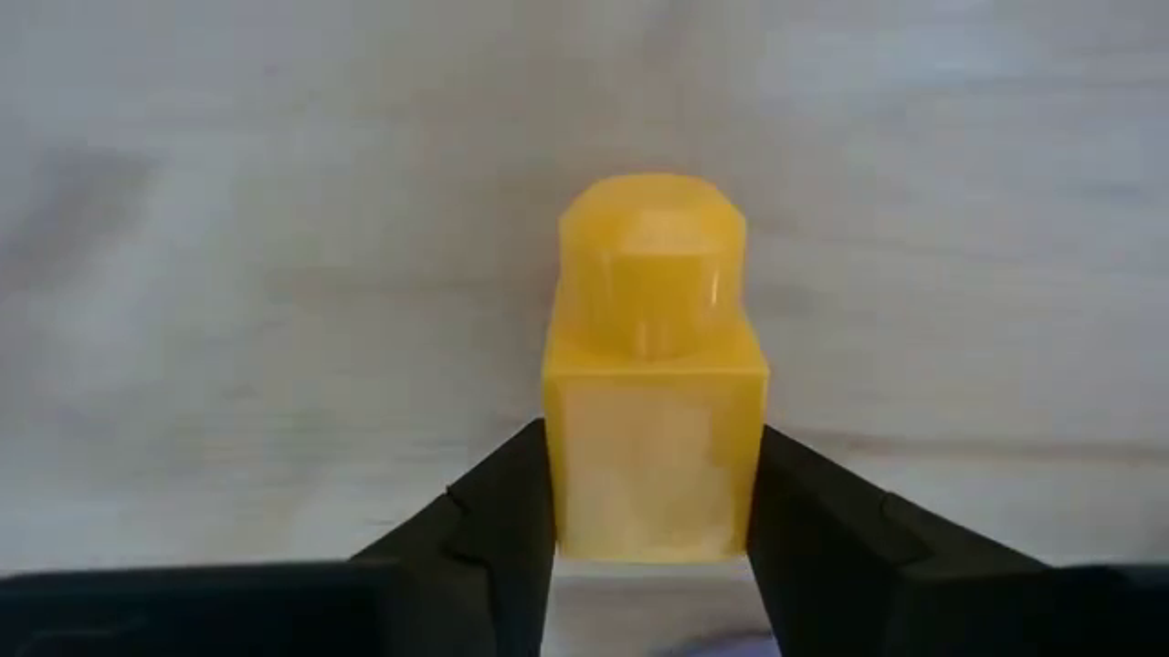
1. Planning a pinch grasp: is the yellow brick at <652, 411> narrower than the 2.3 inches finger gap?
yes
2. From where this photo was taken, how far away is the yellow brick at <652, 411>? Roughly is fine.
approx. 3 inches
